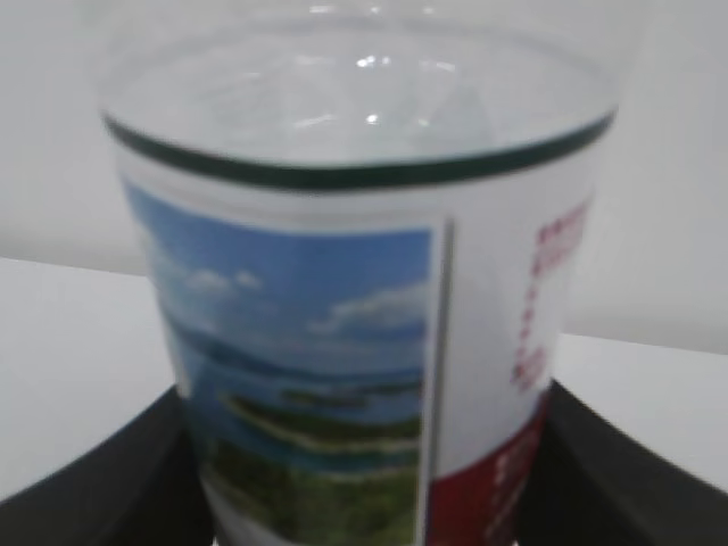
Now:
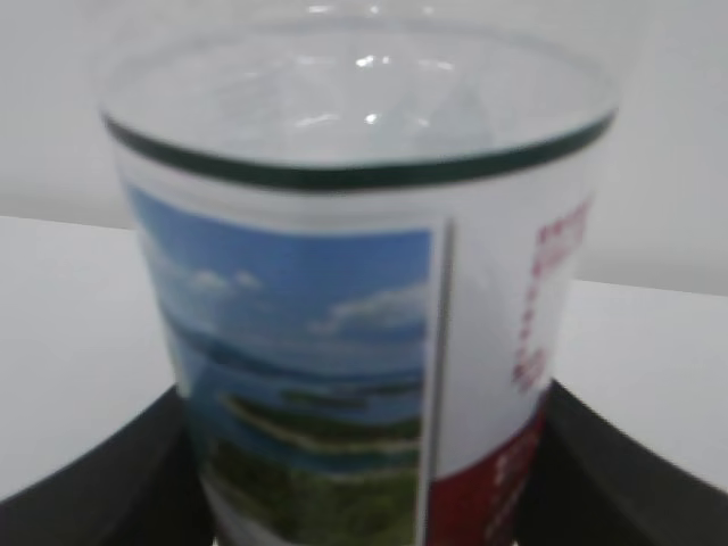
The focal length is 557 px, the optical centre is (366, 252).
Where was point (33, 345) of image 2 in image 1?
[97, 383]
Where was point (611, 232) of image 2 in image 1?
[585, 287]
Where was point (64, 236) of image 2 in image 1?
[114, 283]
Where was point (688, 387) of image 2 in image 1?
[640, 427]
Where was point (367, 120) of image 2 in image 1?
moved
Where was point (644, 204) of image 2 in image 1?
[612, 264]
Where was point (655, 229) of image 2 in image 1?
[623, 285]
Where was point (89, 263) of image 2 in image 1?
[137, 309]
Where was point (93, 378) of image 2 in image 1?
hidden
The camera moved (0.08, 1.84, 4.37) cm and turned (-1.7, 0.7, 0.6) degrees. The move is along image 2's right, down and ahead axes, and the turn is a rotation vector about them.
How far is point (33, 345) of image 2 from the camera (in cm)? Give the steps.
In image 1: (97, 383)
Lens distortion: small
With the camera's turn undone = (97, 383) rotated by (1.7, -0.7, -0.6) degrees = (92, 369)
Shift in x = 92 - 33 = 59 px
Pixels from centre = 92 - 366 = -274 px
Depth = (focal length * move right - pixels from centre * move ahead) / shift = (557 * 0.08 - (-274) * 4.37) / 59 = (44.56 - (-1197.38)) / 59 = 1241.94 / 59 = 21.0 cm
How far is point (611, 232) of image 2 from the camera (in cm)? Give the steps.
In image 1: (585, 287)
Lens distortion: small
With the camera's turn undone = (585, 287) rotated by (1.7, -0.7, -0.6) degrees = (577, 268)
Shift in y = 268 - 232 = 36 px
Pixels from centre = 268 - 252 = 16 px
Depth = (focal length * move down - pixels from centre * move ahead) / shift = (557 * 1.84 - 16 * 4.37) / 36 = (1024.88 - 69.92) / 36 = 954.96 / 36 = 26.5 cm
